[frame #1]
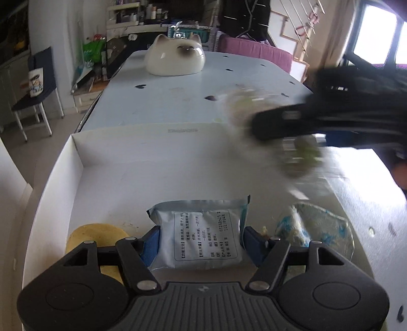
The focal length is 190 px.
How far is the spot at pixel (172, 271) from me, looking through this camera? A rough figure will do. 14 cm.
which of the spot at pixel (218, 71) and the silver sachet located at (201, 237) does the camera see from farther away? The spot at pixel (218, 71).
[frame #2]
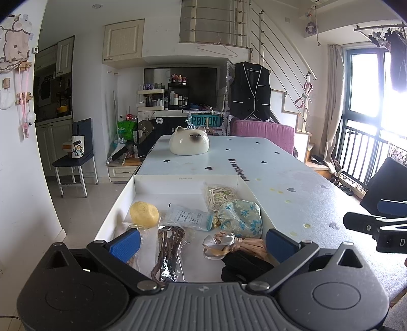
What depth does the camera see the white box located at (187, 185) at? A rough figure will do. 47 cm.
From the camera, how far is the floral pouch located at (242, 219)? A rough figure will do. 32 cm.
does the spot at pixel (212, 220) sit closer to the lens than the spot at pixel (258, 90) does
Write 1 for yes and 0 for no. 1
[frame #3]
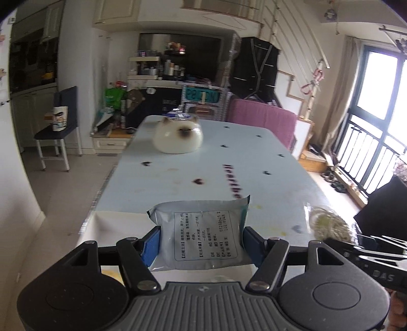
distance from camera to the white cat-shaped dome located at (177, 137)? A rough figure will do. 60 cm.
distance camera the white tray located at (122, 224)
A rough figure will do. 32 cm.
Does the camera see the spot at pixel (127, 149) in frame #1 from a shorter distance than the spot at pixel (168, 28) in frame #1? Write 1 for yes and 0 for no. 1
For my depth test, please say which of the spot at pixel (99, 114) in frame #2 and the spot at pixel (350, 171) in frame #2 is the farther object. The spot at pixel (350, 171) in frame #2.
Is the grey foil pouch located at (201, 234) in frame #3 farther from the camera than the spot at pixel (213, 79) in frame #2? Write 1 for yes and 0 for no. 0
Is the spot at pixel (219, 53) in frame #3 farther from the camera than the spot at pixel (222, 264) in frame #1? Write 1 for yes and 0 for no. 1
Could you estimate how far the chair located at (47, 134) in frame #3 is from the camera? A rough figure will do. 132 cm.
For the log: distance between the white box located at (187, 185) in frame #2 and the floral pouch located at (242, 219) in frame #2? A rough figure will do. 20 cm.
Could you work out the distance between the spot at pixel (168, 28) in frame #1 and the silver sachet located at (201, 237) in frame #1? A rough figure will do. 184 cm.
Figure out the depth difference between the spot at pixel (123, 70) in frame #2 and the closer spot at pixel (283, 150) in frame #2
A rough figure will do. 109 cm.
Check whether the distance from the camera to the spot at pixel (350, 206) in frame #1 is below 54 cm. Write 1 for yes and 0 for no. 1
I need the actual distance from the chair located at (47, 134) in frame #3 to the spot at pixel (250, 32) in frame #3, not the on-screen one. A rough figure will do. 219 cm.
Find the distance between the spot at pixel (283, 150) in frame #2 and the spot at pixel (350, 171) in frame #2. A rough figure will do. 223 cm.
